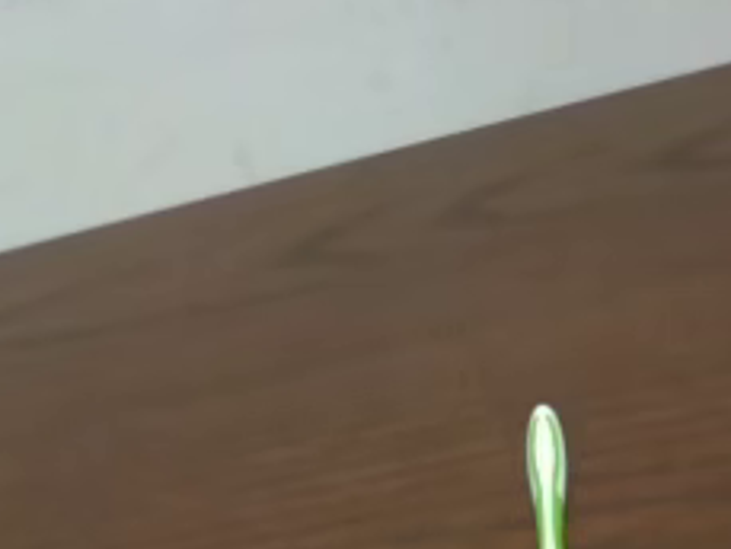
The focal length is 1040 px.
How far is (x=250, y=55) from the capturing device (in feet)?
1.958

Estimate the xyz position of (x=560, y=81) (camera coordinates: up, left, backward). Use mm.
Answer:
(115, -117, -615)

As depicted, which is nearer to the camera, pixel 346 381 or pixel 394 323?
pixel 346 381

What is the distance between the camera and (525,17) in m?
0.595

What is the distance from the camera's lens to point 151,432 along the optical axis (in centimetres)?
44.5

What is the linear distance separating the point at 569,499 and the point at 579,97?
33.5cm

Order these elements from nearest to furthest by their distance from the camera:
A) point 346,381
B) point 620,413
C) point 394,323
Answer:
1. point 620,413
2. point 346,381
3. point 394,323

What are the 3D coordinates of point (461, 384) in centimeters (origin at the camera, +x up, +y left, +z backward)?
(-4.4, -3.9, -41.6)

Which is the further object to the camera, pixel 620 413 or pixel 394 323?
pixel 394 323

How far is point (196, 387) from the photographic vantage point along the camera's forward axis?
46.5 cm

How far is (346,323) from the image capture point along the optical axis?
479 millimetres

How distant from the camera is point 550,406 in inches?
15.33

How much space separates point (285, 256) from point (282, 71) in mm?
119

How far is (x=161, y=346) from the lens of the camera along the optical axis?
0.506 metres

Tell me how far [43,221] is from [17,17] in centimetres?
12.5

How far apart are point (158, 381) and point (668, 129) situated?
0.302 meters

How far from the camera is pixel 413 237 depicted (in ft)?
1.746

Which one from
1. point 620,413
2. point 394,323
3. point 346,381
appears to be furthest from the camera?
point 394,323

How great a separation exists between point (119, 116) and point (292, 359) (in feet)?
0.727

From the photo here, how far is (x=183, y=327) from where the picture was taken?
0.515 meters

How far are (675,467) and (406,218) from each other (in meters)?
0.241

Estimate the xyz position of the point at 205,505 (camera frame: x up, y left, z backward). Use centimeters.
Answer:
(-8.7, 5.9, -39.4)
